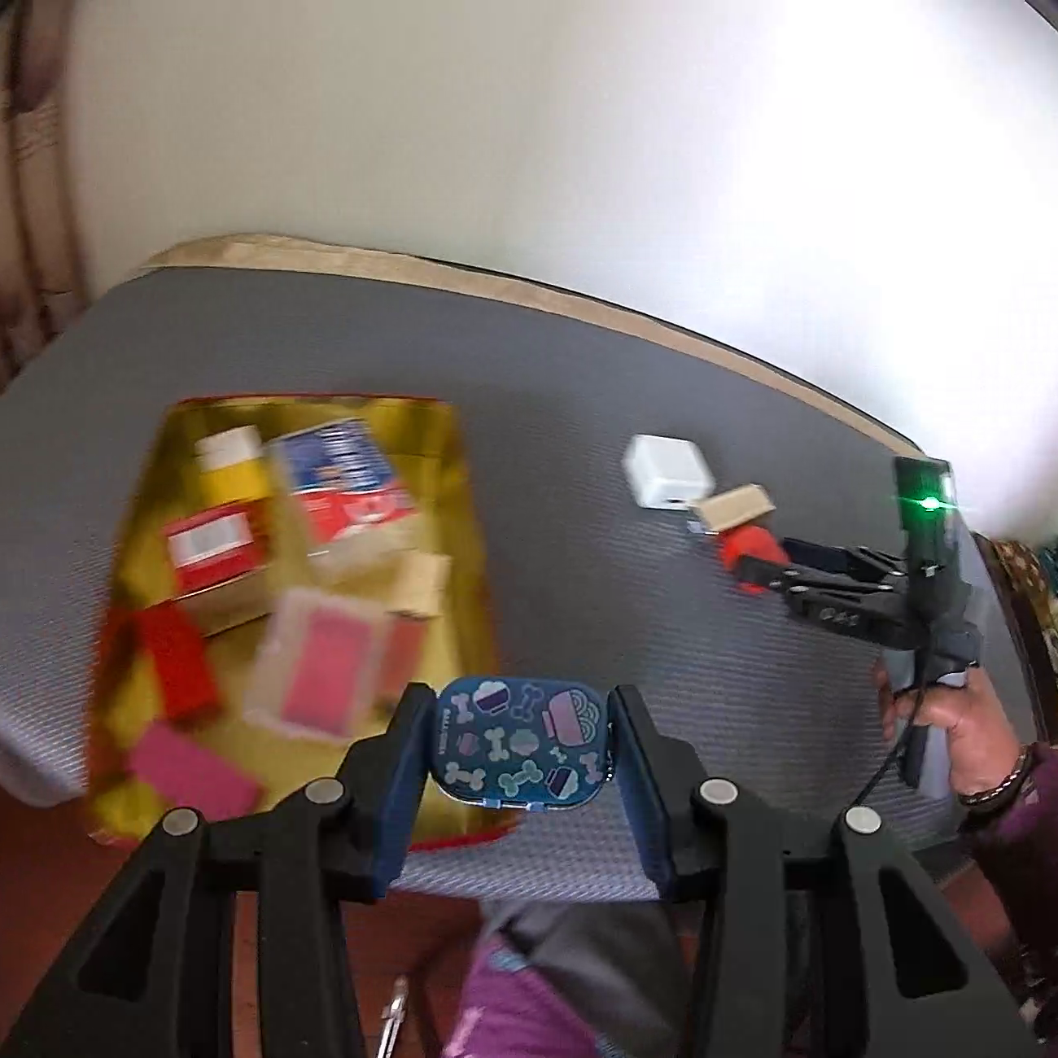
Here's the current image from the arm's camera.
<question>In a depth map from this camera where larger values mean farther, would the pink block at (192, 776) have a smaller value than the white charger?</question>
<answer>Yes</answer>
<question>Numbering the items starting from the image's right edge, which gets number 1, the white charger or the pink block at (192, 776)?</question>
<answer>The white charger</answer>
<question>With only the camera's flash lighting them and equally reflective surfaces, which should I tell someone will look brighter, the white charger or the pink block at (192, 776)?</question>
<answer>The pink block</answer>
<question>If something were placed exactly halfway between the pink block at (192, 776) and the white charger, would it appear to the left of the pink block at (192, 776)?</question>
<answer>No</answer>
<question>Turn the image upside down: which of the pink block at (192, 776) or the white charger would now appear higher?</question>
<answer>The pink block</answer>
<question>Taking the top-left corner as the origin, which would have the minimum y pixel coordinate, the white charger or the pink block at (192, 776)?</question>
<answer>The white charger</answer>
